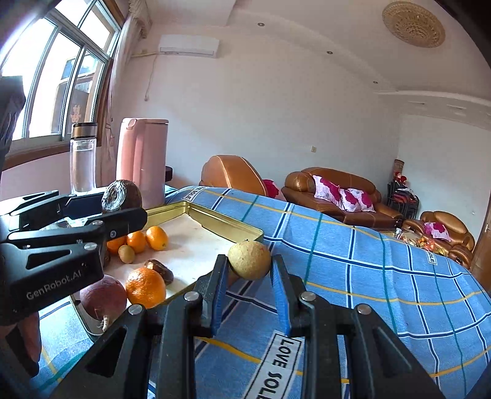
(1) Would a right-to-left scan of this photo reach the chestnut before the small yellow round fruit located at (249, 259)?
A: yes
B: no
Solution: B: no
(2) Which direction, right or left, would you tug the chestnut to get it nearer the middle of the image?
A: left
B: right
Solution: B: right
